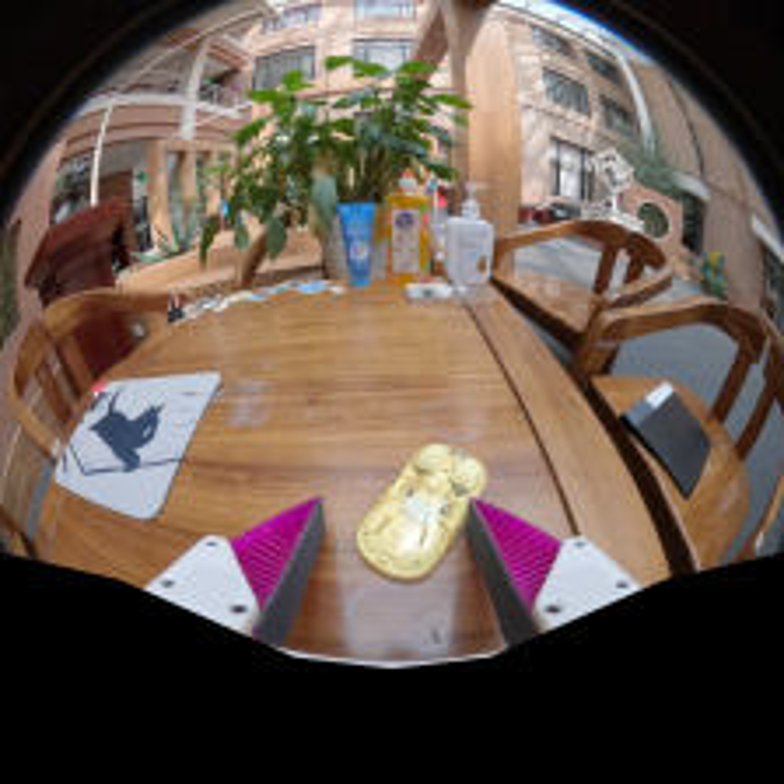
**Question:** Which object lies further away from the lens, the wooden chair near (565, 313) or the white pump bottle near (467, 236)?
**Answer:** The wooden chair

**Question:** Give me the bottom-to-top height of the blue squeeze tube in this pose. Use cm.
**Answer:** 15.4 centimeters

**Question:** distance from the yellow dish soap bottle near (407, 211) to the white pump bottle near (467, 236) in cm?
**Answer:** 11.6 centimeters

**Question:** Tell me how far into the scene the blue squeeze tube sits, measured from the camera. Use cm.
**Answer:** 48.1 centimeters

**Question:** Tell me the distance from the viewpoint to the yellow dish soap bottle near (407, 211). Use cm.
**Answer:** 46.0 centimeters

